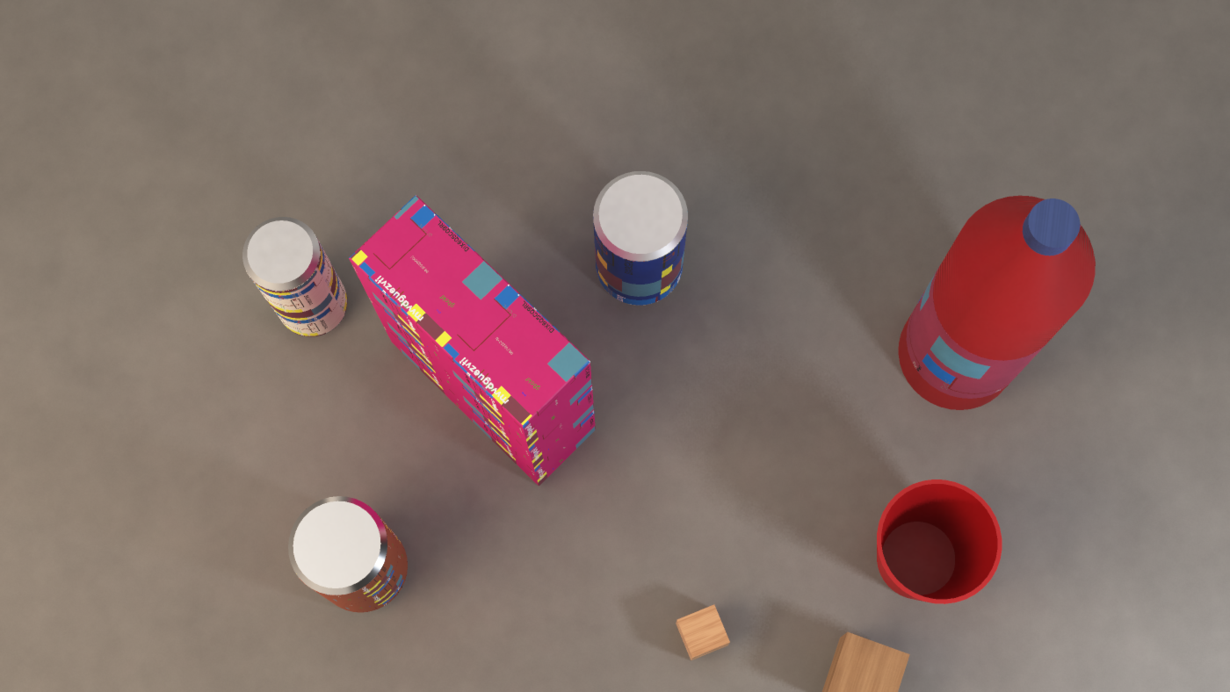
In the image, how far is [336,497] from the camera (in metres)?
1.189

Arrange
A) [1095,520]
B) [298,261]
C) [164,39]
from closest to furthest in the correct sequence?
[298,261] → [1095,520] → [164,39]

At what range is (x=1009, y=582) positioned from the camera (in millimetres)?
1291

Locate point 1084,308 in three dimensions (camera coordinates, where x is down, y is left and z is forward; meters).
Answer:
(-0.028, -0.354, 1.341)

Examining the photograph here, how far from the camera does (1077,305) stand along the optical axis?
109.7 centimetres

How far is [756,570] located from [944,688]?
0.157 meters

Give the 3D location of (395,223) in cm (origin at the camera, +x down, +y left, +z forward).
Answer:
(-7.8, 14.0, 113.3)

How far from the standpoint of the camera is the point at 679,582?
4.239 feet

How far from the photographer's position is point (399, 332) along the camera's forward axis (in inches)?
48.72

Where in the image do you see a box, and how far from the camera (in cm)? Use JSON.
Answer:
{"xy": [478, 339], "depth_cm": 111.4}

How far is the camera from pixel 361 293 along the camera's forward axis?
134.7 centimetres

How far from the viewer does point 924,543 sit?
1.294 metres

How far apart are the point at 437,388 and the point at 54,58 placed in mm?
406

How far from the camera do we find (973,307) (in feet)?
3.614

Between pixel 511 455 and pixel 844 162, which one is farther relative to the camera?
pixel 844 162

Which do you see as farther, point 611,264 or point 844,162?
point 844,162

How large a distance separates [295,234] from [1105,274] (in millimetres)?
605

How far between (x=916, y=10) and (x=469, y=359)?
517 mm
